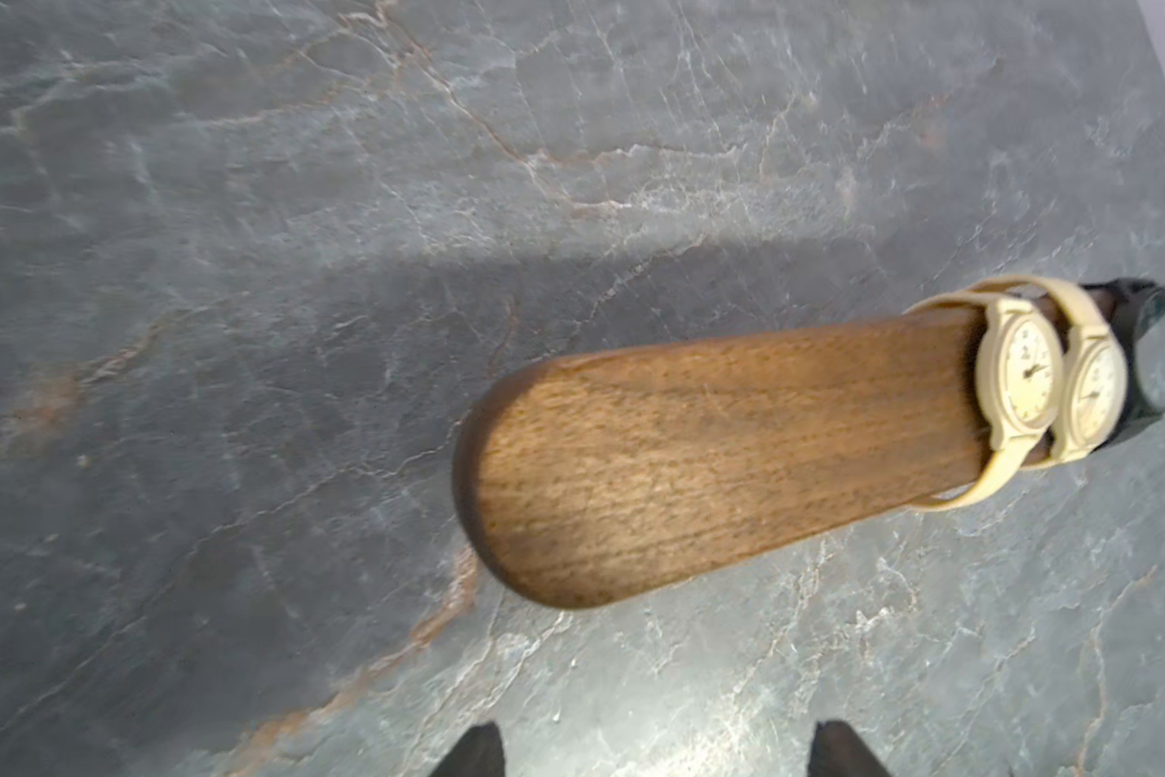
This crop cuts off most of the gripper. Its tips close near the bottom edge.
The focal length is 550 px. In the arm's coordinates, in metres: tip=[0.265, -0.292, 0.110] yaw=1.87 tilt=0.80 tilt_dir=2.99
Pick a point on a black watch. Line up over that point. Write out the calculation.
Black watch: pixel (1158, 358)
Going straight down, the gripper lands at: (530, 676)
Offset right in the picture ≈ 0.184 m
Offset up in the picture ≈ 0.096 m
Picture right, in the arm's axes = (cos(yaw), sin(yaw)) = (cos(1.87), sin(1.87)) = (-0.295, 0.956)
Picture up, in the arm's axes = (-sin(yaw), cos(yaw)) = (-0.956, -0.295)
Move = offset right · picture right + offset up · picture up = 0.184 · (-0.295, 0.956) + 0.096 · (-0.956, -0.295) = (-0.146, 0.148) m
New position = tip + move = (0.265, -0.292) + (-0.146, 0.148) = (0.119, -0.144) m
Length of the move = √((-0.146)² + 0.148²) = 0.208 m
Lined up before moving (within 0.02 m)? 0.208 ≥ 0.02, so no
